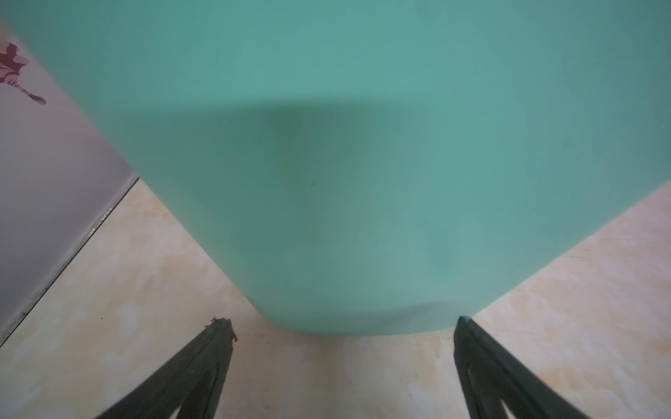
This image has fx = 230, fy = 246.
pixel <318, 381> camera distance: 0.151 meters.
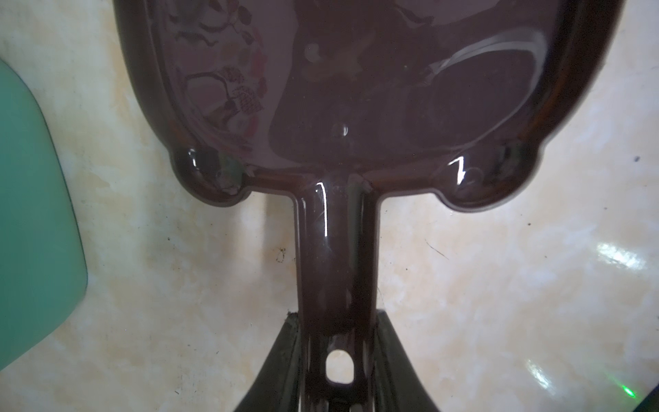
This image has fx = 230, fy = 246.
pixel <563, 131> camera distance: 0.108 meters.
